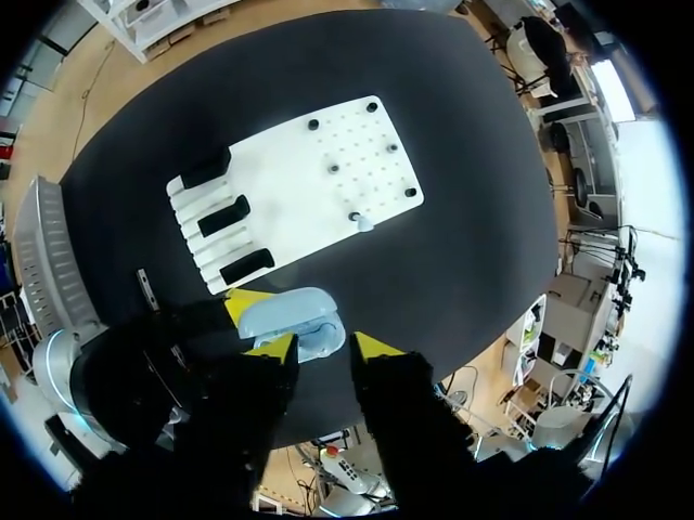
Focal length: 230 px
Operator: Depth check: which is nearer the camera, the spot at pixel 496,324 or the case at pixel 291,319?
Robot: the case at pixel 291,319
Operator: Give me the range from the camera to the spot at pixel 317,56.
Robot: about 22.8cm
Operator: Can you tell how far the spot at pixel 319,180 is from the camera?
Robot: about 25.5cm
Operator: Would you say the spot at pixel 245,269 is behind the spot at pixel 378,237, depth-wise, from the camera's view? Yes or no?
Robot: no
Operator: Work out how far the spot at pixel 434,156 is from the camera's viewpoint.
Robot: about 27.7cm
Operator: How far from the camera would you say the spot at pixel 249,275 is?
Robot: about 26.1cm
